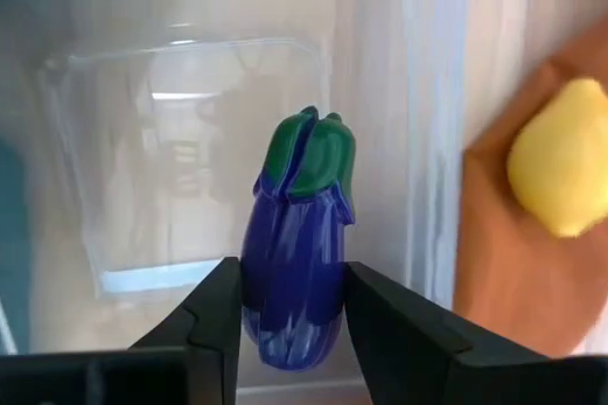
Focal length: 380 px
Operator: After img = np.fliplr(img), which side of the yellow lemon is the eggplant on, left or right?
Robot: Right
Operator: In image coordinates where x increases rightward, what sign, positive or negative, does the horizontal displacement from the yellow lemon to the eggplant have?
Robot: Negative
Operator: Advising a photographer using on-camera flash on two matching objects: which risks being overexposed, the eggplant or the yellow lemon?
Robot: The eggplant
